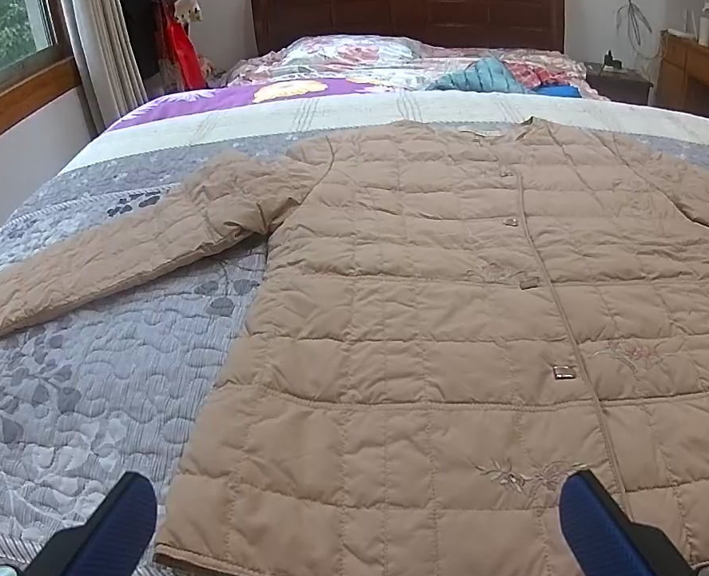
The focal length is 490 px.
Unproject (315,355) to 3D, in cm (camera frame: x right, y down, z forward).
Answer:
(-2.7, 4.6, 33.3)

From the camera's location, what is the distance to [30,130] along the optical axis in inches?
57.31

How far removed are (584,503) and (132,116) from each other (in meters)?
1.402

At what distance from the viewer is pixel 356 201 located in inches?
20.05

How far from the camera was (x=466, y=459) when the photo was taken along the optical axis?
261mm

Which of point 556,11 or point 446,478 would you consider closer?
point 446,478

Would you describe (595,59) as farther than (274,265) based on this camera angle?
Yes

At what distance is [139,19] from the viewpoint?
1908mm

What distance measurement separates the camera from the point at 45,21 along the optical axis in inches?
60.88

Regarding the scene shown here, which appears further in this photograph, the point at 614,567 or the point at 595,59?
the point at 595,59

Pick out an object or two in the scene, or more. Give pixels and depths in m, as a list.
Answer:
- dark wooden headboard (408, 5): 2.462 m

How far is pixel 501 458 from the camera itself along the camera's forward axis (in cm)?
25.9

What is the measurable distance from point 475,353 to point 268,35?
2.816 meters

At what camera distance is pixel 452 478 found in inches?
9.91

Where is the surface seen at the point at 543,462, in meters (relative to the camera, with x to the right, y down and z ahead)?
(0.108, 0.098, 0.253)

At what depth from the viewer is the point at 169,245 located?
19.29 inches

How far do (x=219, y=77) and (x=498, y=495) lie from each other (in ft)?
9.013

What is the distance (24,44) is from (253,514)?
2142mm
